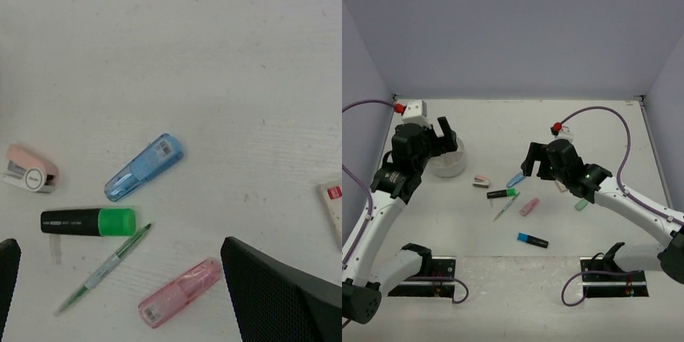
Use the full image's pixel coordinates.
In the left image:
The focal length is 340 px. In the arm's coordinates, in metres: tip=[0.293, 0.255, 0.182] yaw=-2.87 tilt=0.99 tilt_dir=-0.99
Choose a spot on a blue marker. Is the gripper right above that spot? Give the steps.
Blue marker: pixel (143, 166)
Where the gripper would land: (203, 227)
Error right in the image ≈ -0.051 m
Error up in the image ≈ 0.055 m
Image right, in the arm's axes = (cos(yaw), sin(yaw)) = (cos(-2.87), sin(-2.87)) = (-0.963, -0.268)
Image up, in the arm's axes = (-sin(yaw), cos(yaw)) = (0.268, -0.963)
Move = error right · image right + error up · image up = -0.051 · (-0.963, -0.268) + 0.055 · (0.268, -0.963) = (0.064, -0.039) m
Target = tip + move = (0.293, 0.255) + (0.064, -0.039) = (0.357, 0.216) m
Distance to move = √(0.064² + (-0.039)²) = 0.075 m
Lined up (within 0.02 m)? 0.075 ≥ 0.02, so no
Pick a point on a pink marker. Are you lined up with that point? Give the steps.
Pink marker: pixel (180, 292)
Where the gripper would land: (203, 227)
Error right in the image ≈ -0.019 m
Error up in the image ≈ -0.058 m
Image right, in the arm's axes = (cos(yaw), sin(yaw)) = (cos(-2.87), sin(-2.87)) = (-0.963, -0.268)
Image up, in the arm's axes = (-sin(yaw), cos(yaw)) = (0.268, -0.963)
Move = error right · image right + error up · image up = -0.019 · (-0.963, -0.268) + (-0.058) · (0.268, -0.963) = (0.003, 0.061) m
Target = tip + move = (0.293, 0.255) + (0.003, 0.061) = (0.296, 0.316) m
Distance to move = √(0.003² + 0.061²) = 0.061 m
Lined up (within 0.02 m)? 0.061 ≥ 0.02, so no
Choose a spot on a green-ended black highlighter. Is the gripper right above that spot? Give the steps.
Green-ended black highlighter: pixel (89, 221)
Where the gripper would land: (203, 227)
Error right in the image ≈ -0.107 m
Error up in the image ≈ 0.005 m
Image right, in the arm's axes = (cos(yaw), sin(yaw)) = (cos(-2.87), sin(-2.87)) = (-0.963, -0.268)
Image up, in the arm's axes = (-sin(yaw), cos(yaw)) = (0.268, -0.963)
Move = error right · image right + error up · image up = -0.107 · (-0.963, -0.268) + 0.005 · (0.268, -0.963) = (0.104, 0.024) m
Target = tip + move = (0.293, 0.255) + (0.104, 0.024) = (0.397, 0.279) m
Distance to move = √(0.104² + 0.024²) = 0.107 m
Lined up (within 0.02 m)? 0.107 ≥ 0.02, so no
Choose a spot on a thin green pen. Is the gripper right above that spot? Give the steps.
Thin green pen: pixel (105, 268)
Where the gripper would land: (203, 227)
Error right in the image ≈ -0.095 m
Error up in the image ≈ -0.041 m
Image right, in the arm's axes = (cos(yaw), sin(yaw)) = (cos(-2.87), sin(-2.87)) = (-0.963, -0.268)
Image up, in the arm's axes = (-sin(yaw), cos(yaw)) = (0.268, -0.963)
Move = error right · image right + error up · image up = -0.095 · (-0.963, -0.268) + (-0.041) · (0.268, -0.963) = (0.080, 0.065) m
Target = tip + move = (0.293, 0.255) + (0.080, 0.065) = (0.373, 0.320) m
Distance to move = √(0.080² + 0.065²) = 0.103 m
Lined up (within 0.02 m)? 0.103 ≥ 0.02, so no
